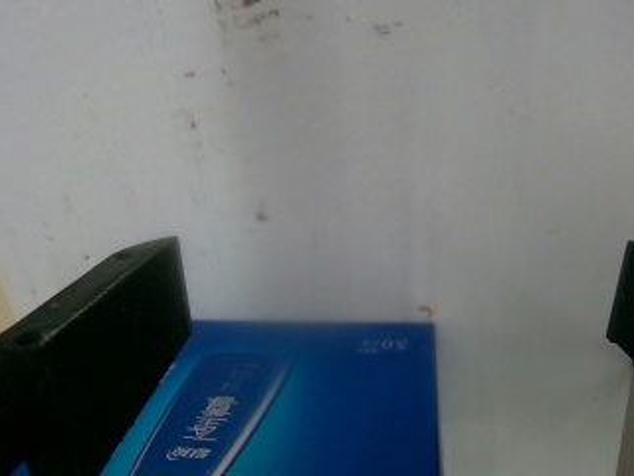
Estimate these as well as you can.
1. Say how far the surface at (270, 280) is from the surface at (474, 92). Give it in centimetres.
about 18.9 cm
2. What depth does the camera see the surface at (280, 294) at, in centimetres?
about 32.4 cm
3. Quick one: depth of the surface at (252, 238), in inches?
about 12.3 in
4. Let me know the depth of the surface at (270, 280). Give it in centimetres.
about 32.2 cm
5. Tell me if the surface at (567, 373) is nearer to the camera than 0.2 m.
no
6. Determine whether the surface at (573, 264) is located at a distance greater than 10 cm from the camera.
yes
